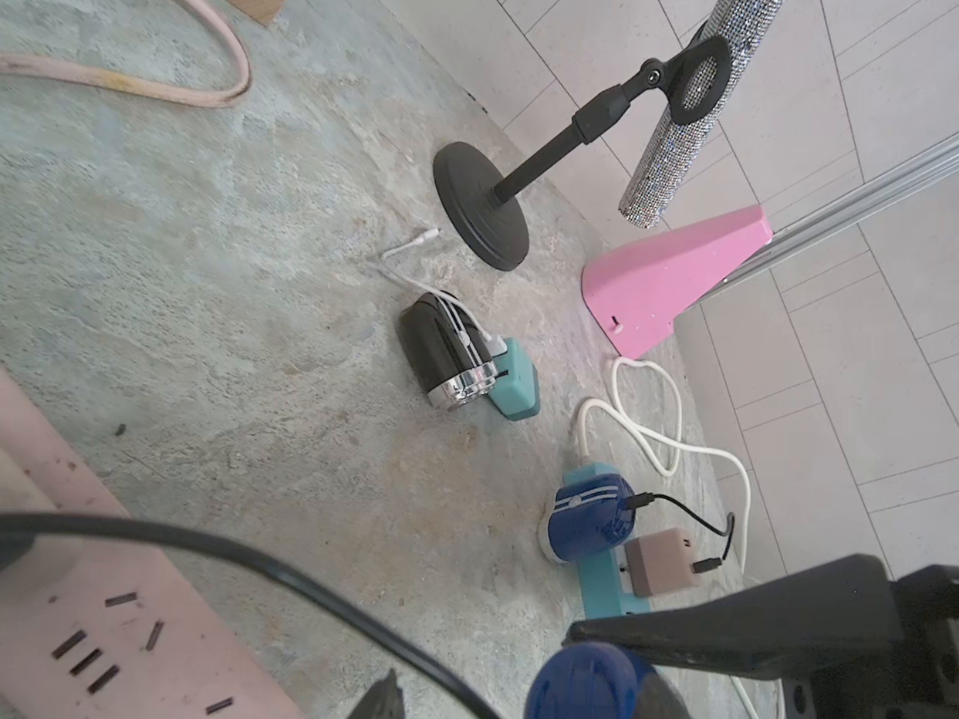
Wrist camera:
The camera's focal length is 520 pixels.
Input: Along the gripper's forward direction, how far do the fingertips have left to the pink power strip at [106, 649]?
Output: 4.4 centimeters
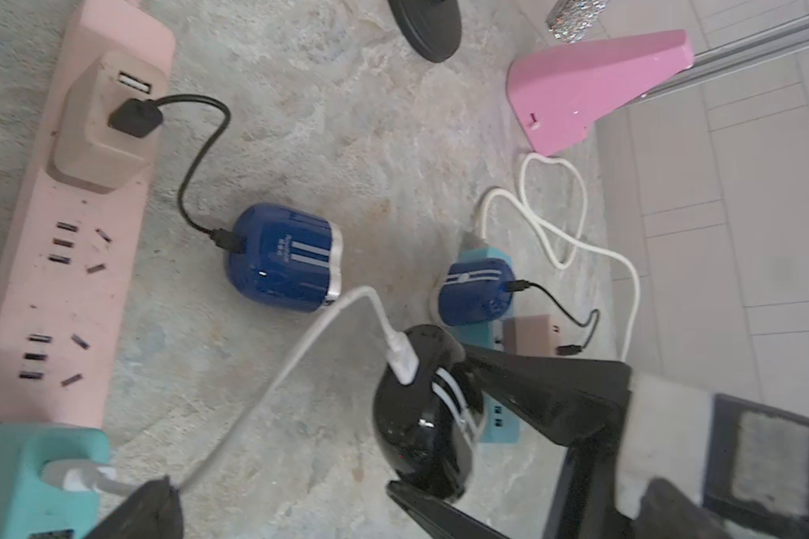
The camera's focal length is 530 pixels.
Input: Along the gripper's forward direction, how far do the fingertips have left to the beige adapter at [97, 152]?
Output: 11.6 centimeters
